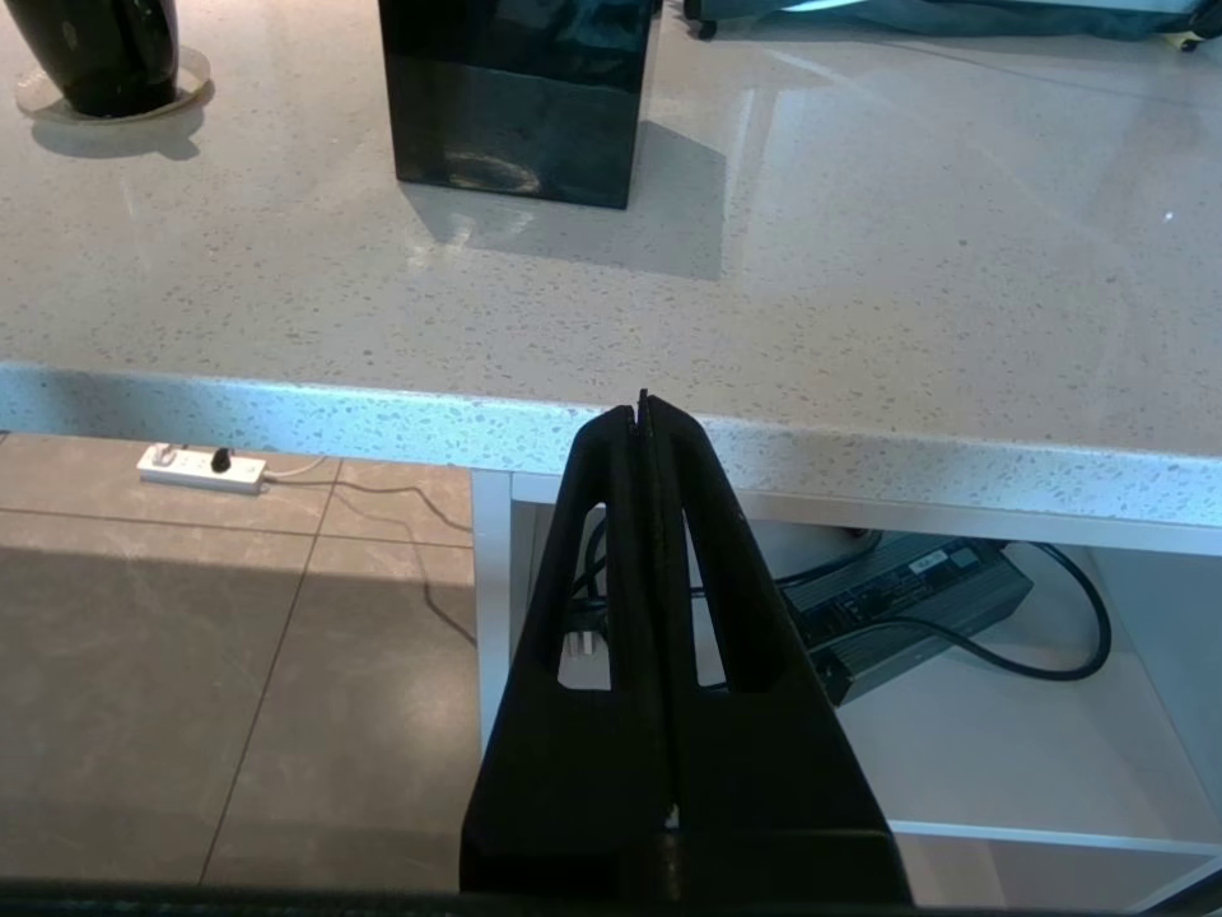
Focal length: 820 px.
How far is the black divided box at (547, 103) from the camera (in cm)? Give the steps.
Real size ≈ 12.2 cm
Opposite edges: (390, 103), (639, 103)
Size in the image = 639 − 390 = 249 px
Distance from the camera = focal length × real size ÷ size in the image = 820 × 12.2 ÷ 249 = 40.2 cm
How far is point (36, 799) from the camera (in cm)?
94.8
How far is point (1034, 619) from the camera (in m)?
0.643
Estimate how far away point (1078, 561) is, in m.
0.671
